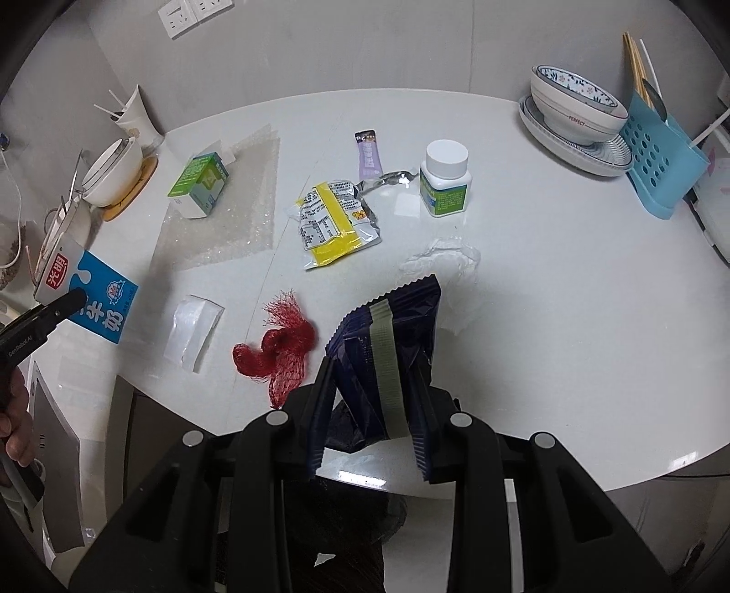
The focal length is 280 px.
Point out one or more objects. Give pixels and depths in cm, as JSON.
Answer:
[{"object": "yellow wrapper", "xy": [336, 219], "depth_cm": 25.0}, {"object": "white pill bottle", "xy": [445, 178], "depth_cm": 22.1}, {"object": "purple sachet", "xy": [370, 155], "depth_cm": 30.8}, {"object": "dark blue wrapper", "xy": [388, 347], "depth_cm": 10.3}, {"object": "crumpled tissue", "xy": [445, 256], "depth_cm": 20.4}]

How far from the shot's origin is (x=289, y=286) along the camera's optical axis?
254 millimetres

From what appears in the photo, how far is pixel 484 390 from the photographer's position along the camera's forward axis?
0.195 m

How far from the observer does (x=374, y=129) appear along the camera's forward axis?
34.1 cm

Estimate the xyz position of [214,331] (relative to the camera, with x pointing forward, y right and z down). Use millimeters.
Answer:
(245, -155, 34)

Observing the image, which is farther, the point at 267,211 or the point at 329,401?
the point at 267,211

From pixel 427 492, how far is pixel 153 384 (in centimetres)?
29.2

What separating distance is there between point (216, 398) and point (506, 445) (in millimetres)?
241

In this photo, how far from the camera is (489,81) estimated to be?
13.07 inches

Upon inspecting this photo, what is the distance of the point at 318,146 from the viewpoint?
339mm

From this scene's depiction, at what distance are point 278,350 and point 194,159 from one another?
11.57 inches

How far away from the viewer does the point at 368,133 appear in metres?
0.329

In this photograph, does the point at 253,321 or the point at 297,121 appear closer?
the point at 253,321

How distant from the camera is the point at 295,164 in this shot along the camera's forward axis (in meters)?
0.328

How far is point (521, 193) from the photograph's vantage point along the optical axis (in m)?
0.267

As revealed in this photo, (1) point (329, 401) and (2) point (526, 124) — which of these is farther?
(2) point (526, 124)

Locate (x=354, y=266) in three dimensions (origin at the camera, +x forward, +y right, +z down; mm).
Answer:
(253, -15, -28)

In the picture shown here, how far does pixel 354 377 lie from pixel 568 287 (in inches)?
8.88
